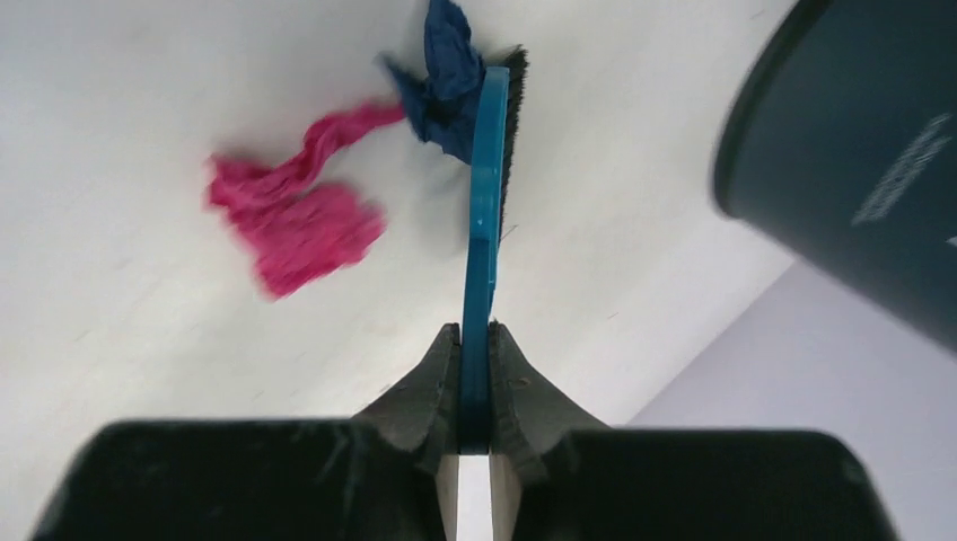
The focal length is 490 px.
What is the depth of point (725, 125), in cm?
30.8
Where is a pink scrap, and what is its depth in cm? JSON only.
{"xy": [310, 230], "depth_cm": 19.3}
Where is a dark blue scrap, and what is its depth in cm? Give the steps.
Pixel: (440, 98)
Endpoints: (402, 102), (484, 67)
Size in pixels = √((484 − 402)² + (102 − 67)²) = 89 px
Physical size ≈ 3.3 cm
Distance = focal length × physical size / size in pixels = 490 × 3.3 / 89 = 18.2 cm
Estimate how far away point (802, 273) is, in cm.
59.7
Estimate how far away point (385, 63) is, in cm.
17.0
